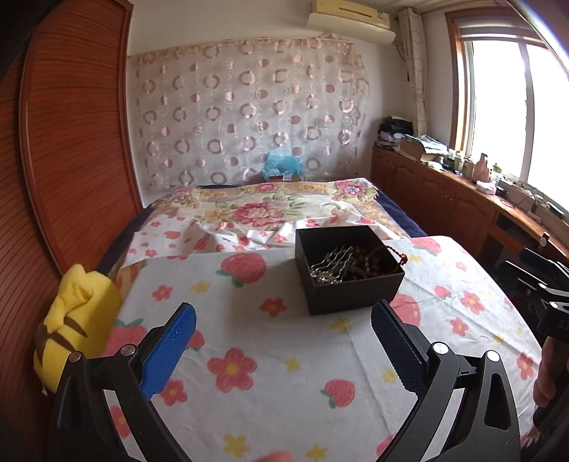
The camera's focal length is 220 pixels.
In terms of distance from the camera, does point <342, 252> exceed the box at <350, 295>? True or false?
True
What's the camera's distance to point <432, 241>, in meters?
0.413 m
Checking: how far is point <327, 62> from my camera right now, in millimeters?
1519 mm
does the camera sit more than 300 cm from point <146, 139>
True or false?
False
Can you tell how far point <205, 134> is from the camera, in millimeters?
1764 mm
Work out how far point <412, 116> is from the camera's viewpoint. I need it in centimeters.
172.0 cm
